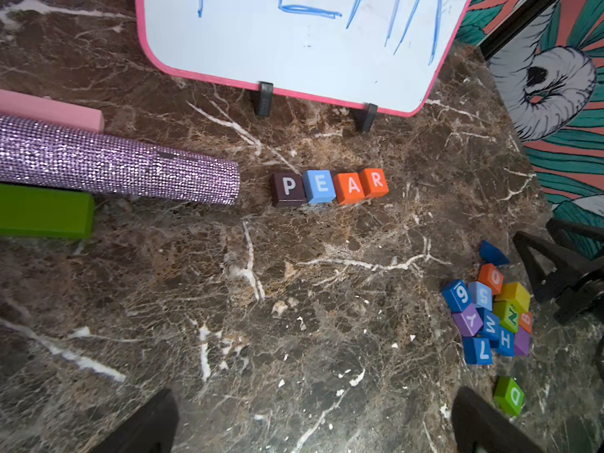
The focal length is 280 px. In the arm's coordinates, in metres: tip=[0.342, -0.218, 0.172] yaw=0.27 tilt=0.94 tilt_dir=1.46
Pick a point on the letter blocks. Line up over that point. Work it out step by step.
Letter blocks: at (351, 187)
Where the gripper would land: (226, 379)
Gap right in the picture ≈ 0.113 m
Gap up in the picture ≈ 0.184 m
Picture right, in the arm's axes = (cos(yaw), sin(yaw)) = (cos(0.27), sin(0.27)) = (0.964, 0.267)
Picture up, in the arm's axes = (-sin(yaw), cos(yaw)) = (-0.267, 0.964)
Move = gap right × picture right + gap up × picture up = 0.113 × (0.964, 0.267) + 0.184 × (-0.267, 0.964) = (0.060, 0.208) m
Goal = tip + move = (0.342, -0.218) + (0.060, 0.208) = (0.402, -0.010) m
Distance to move = √(0.060² + 0.208²) = 0.216 m
Lined up before moving (within 0.02 m)? 0.216 ≥ 0.02, so no
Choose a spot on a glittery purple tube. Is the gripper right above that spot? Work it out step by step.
Glittery purple tube: at (71, 156)
Where the gripper would land: (226, 379)
Gap right in the picture ≈ -0.122 m
Gap up in the picture ≈ 0.130 m
Picture right, in the arm's axes = (cos(yaw), sin(yaw)) = (cos(0.27), sin(0.27)) = (0.964, 0.267)
Picture up, in the arm's axes = (-sin(yaw), cos(yaw)) = (-0.267, 0.964)
Move = gap right × picture right + gap up × picture up = -0.122 × (0.964, 0.267) + 0.130 × (-0.267, 0.964) = (-0.152, 0.093) m
Goal = tip + move = (0.342, -0.218) + (-0.152, 0.093) = (0.190, -0.125) m
Distance to move = √((-0.152)² + 0.093²) = 0.178 m
Lined up (within 0.02 m)? 0.178 ≥ 0.02, so no
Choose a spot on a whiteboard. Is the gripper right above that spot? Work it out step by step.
Whiteboard: at (301, 43)
Where the gripper would land: (226, 379)
Gap right in the picture ≈ 0.028 m
Gap up in the picture ≈ 0.288 m
Picture right, in the arm's axes = (cos(yaw), sin(yaw)) = (cos(0.27), sin(0.27)) = (0.964, 0.267)
Picture up, in the arm's axes = (-sin(yaw), cos(yaw)) = (-0.267, 0.964)
Move = gap right × picture right + gap up × picture up = 0.028 × (0.964, 0.267) + 0.288 × (-0.267, 0.964) = (-0.050, 0.285) m
Goal = tip + move = (0.342, -0.218) + (-0.050, 0.285) = (0.292, 0.067) m
Distance to move = √((-0.050)² + 0.285²) = 0.289 m
Lined up (within 0.02 m)? 0.289 ≥ 0.02, so no
